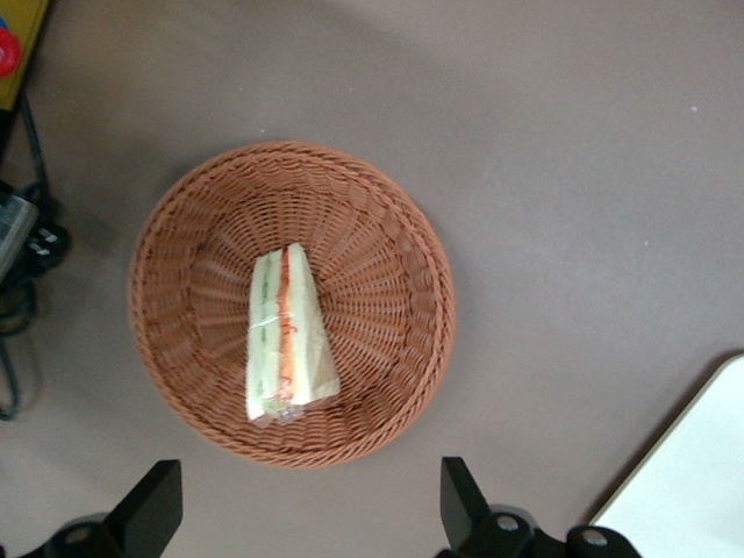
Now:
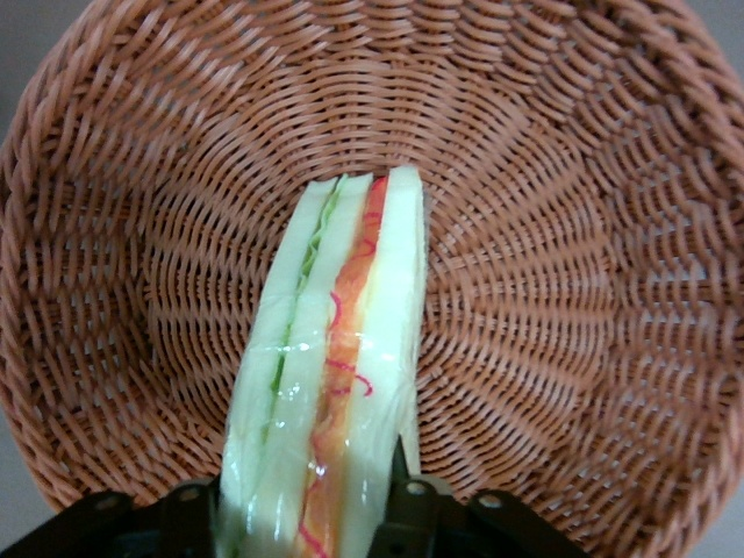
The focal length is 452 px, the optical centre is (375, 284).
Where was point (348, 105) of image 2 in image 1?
[268, 218]
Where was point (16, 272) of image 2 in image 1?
[143, 313]
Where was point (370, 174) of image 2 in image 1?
[281, 249]
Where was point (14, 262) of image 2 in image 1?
[142, 308]
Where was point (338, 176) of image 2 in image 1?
[268, 252]
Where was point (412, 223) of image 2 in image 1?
[297, 271]
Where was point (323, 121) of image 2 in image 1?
[258, 227]
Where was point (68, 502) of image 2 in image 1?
[177, 405]
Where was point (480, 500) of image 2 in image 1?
on the gripper
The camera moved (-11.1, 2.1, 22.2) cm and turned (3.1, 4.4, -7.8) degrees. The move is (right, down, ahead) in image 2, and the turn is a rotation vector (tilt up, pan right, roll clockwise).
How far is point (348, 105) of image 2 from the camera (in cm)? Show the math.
Same point in image 1: (268, 218)
Lens distortion: small
With the camera's turn undone = (268, 218) rotated by (-3.1, -4.4, 7.8) degrees = (240, 225)
Shift in y = 225 − 105 = 120 px
Pixels from centre = 225 − 284 = -59 px
Depth = (focal length × move down − pixels from centre × move ahead) / shift = (452 × 2.1 − (-59) × 22.2) / 120 = (949.2 − (-1309.8)) / 120 = 2259 / 120 = 18.8 cm
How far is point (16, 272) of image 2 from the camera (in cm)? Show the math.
Same point in image 1: (143, 313)
Lens distortion: small
With the camera's turn undone = (143, 313) rotated by (-3.1, -4.4, 7.8) degrees = (93, 304)
Shift in x = 93 − 16 = 77 px
Pixels from centre = 93 − 375 = -282 px
Depth = (focal length × move right − pixels from centre × move ahead) / shift = (452 × (-11.1) − (-282) × 22.2) / 77 = (-5017.2 − (-6260.4)) / 77 = 1243.2 / 77 = 16.1 cm
